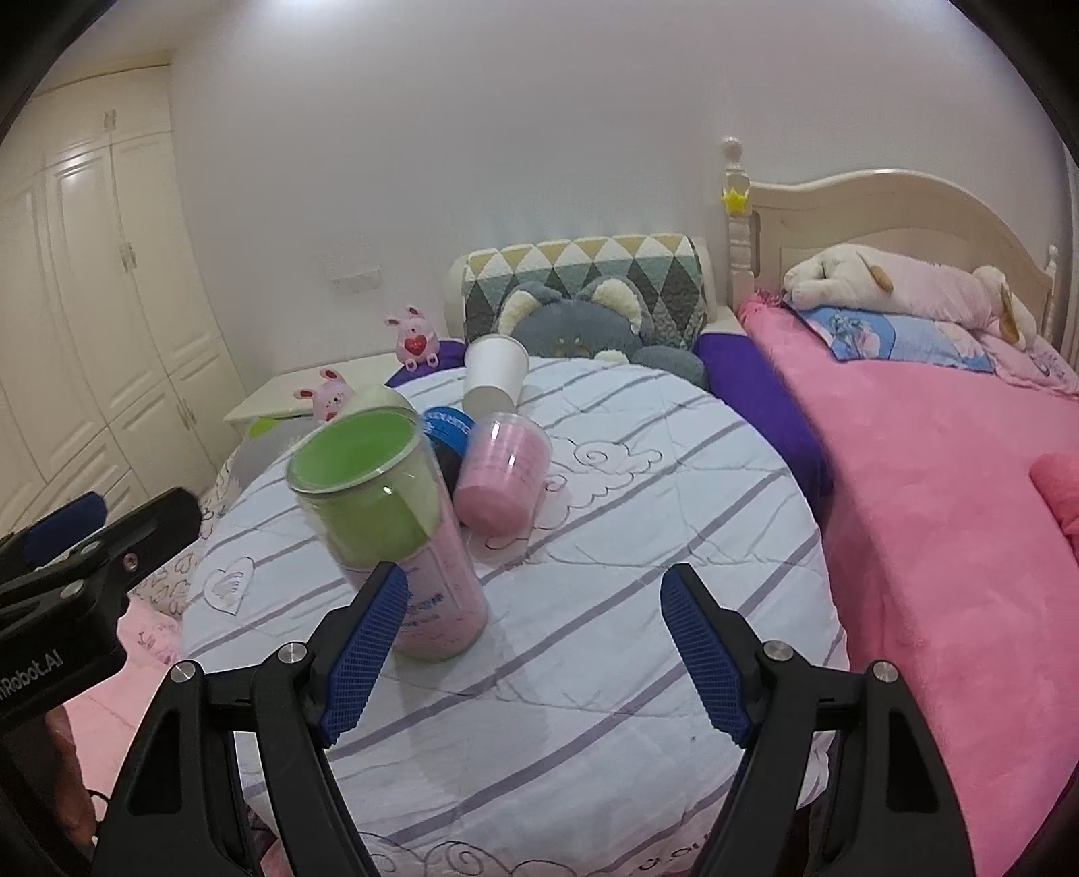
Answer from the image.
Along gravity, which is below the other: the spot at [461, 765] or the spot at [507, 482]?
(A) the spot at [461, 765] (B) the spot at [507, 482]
A
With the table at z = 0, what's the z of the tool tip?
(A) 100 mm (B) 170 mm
A
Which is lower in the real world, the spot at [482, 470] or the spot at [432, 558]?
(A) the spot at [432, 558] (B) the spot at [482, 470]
B
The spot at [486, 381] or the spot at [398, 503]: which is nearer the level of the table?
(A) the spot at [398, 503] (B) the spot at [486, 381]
B
